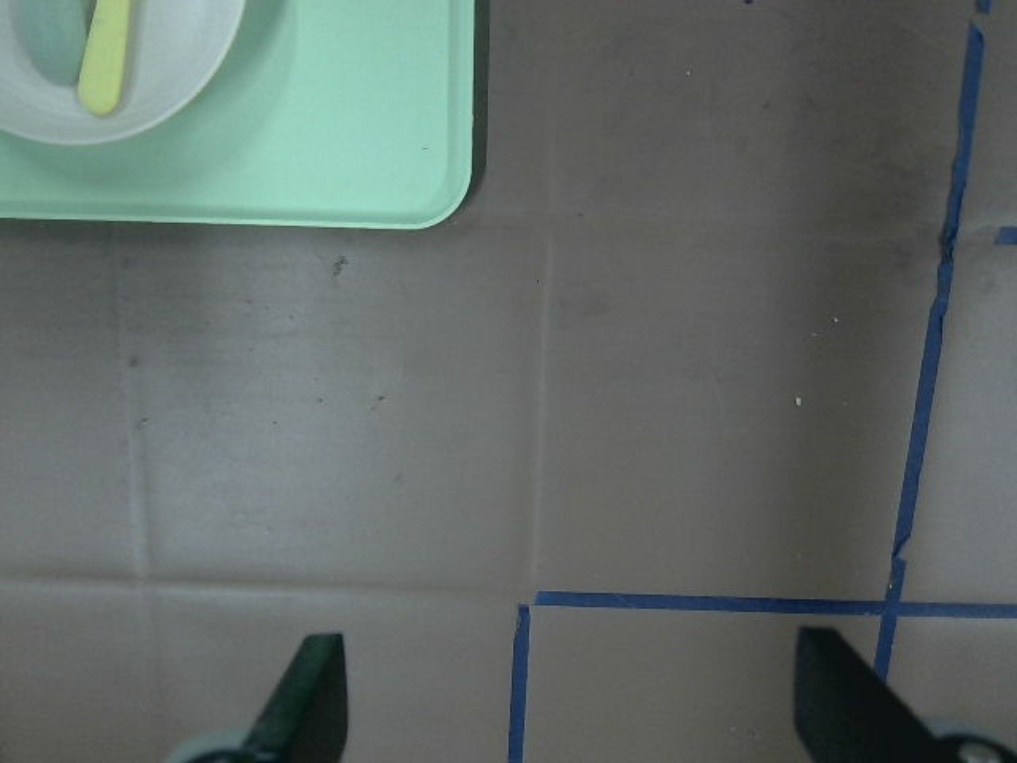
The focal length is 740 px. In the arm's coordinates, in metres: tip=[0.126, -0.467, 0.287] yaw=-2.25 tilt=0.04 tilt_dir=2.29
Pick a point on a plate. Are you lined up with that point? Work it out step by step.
Plate: pixel (181, 38)
Where the gripper would land: (535, 405)
Gap right in the image ≈ -0.189 m
Gap up in the image ≈ 0.212 m
Image right, in the arm's axes = (cos(yaw), sin(yaw)) = (cos(-2.25), sin(-2.25)) = (-0.628, -0.778)
Image up, in the arm's axes = (-sin(yaw), cos(yaw)) = (0.778, -0.628)
Move = gap right × image right + gap up × image up = -0.189 × (-0.628, -0.778) + 0.212 × (0.778, -0.628) = (0.284, 0.014) m
New position = tip + move = (0.126, -0.467) + (0.284, 0.014) = (0.410, -0.453) m
Distance to move = √(0.284² + 0.014²) = 0.284 m
Lined up (within 0.02 m)? 0.284 ≥ 0.02, so no
